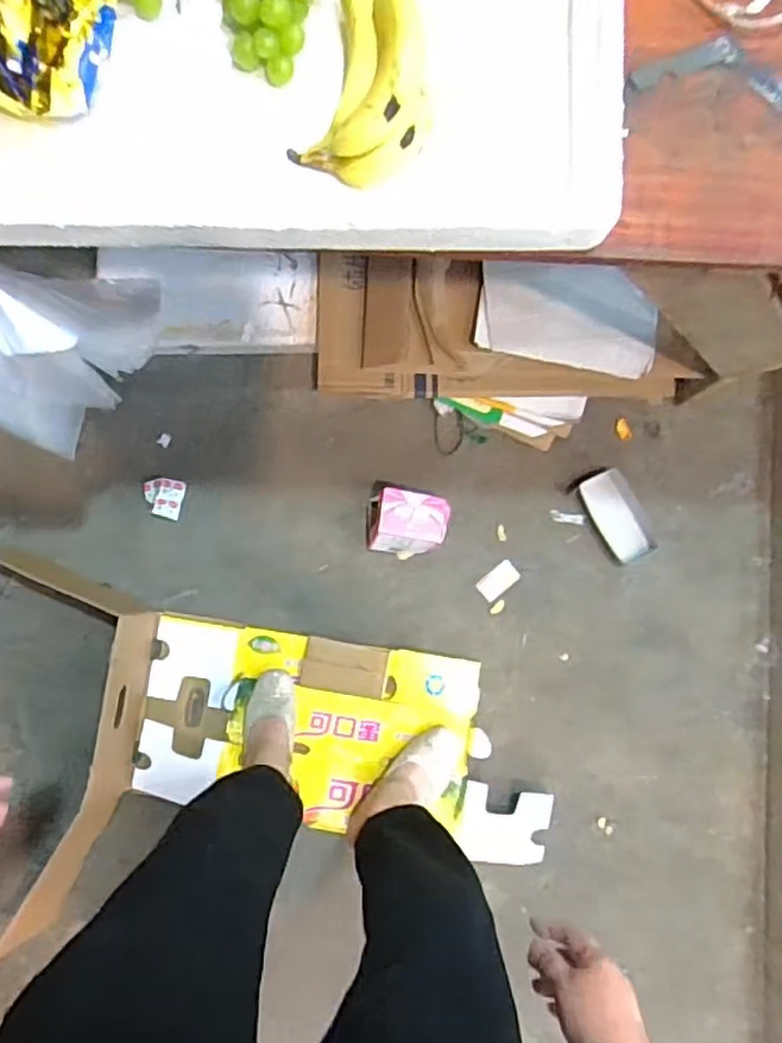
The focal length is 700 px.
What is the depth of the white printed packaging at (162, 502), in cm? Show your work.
Edges: (142, 490), (186, 490)
True size ~ 8.2 cm
Apparent size = 186 - 142 = 44 px
Depth = focal length * true size / apparent size = 700 * 8.2 / 44 = 130.5 cm
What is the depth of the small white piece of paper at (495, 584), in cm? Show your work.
Edges: (481, 596), (515, 567)
True size ~ 8.0 cm
Apparent size = sqrt((515 - 481)**2 + (596 - 567)**2) = 45 px
Depth = focal length * true size / apparent size = 700 * 8.0 / 45 = 124.4 cm
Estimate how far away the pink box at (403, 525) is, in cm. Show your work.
Edges: (366, 519), (450, 519)
True size ~ 14.8 cm
Apparent size = 450 - 366 = 84 px
Depth = focal length * true size / apparent size = 700 * 14.8 / 84 = 123.3 cm
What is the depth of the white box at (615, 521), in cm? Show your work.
Edges: (594, 474), (638, 558)
True size ~ 16.7 cm
Apparent size = sqrt((638 - 594)**2 + (558 - 474)**2) = 95 px
Depth = focal length * true size / apparent size = 700 * 16.7 / 95 = 123.1 cm
